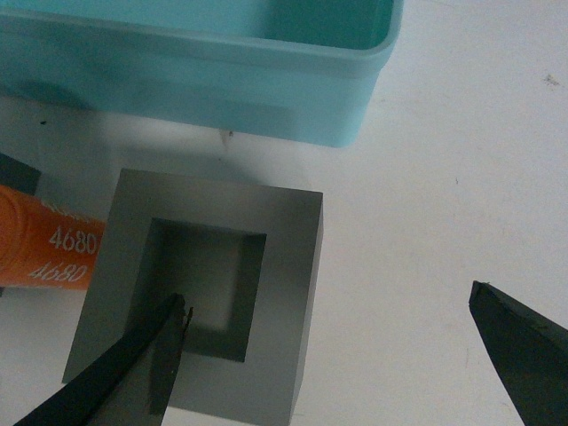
camera to the square-recess cube located at column 280, row 284 distance pls 140 millimeters.
Checking: how far is the spot at column 448, row 129 from my camera right now? 233 millimeters.
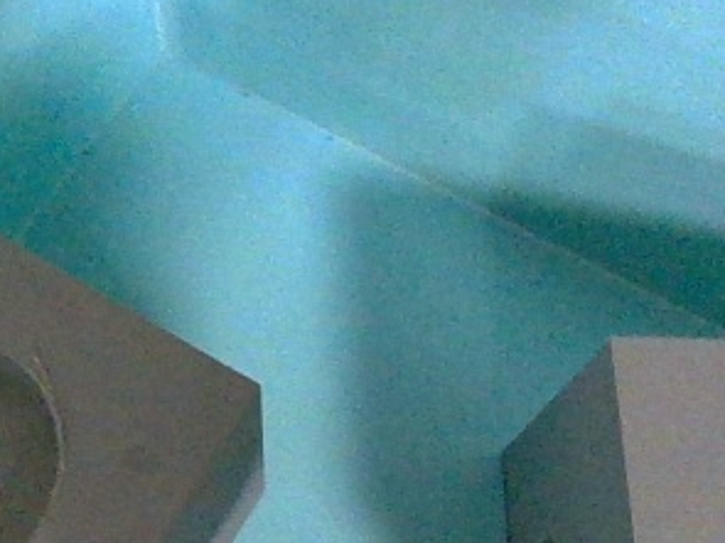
camera to the spot at column 188, row 534 distance pls 180 millimeters.
Checking: how far is the spot at column 409, row 357 from my camera right now? 272 millimeters.
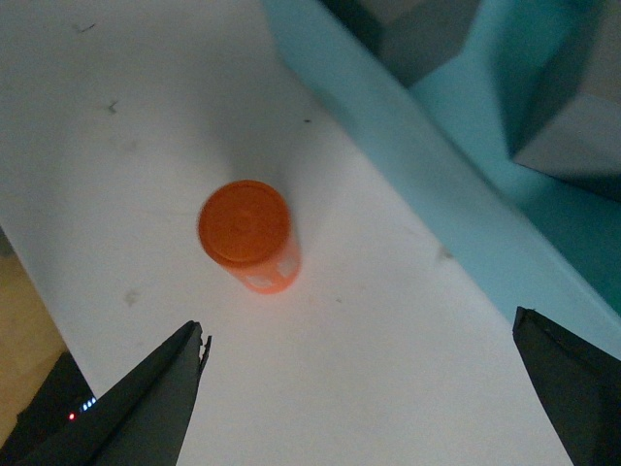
camera to the spot at column 310, row 385 distance pls 244 millimeters.
Checking: how far is the cylinder located at column 247, row 234 from my camera right now? 184 millimeters.
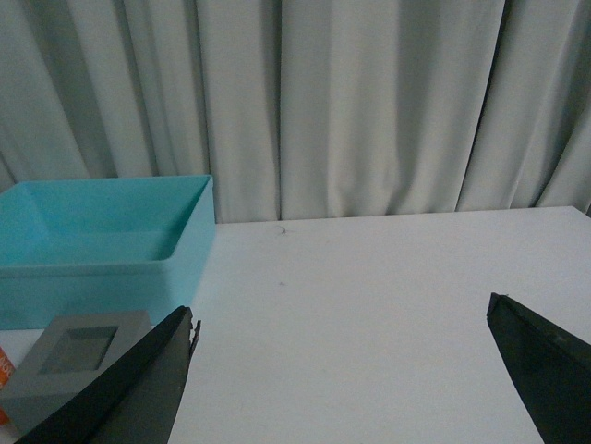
camera to the square-recess cube located at column 78, row 356 distance pls 342 millimeters.
Checking: how far is the spot at column 375, row 301 from my camera right now? 490 millimeters.
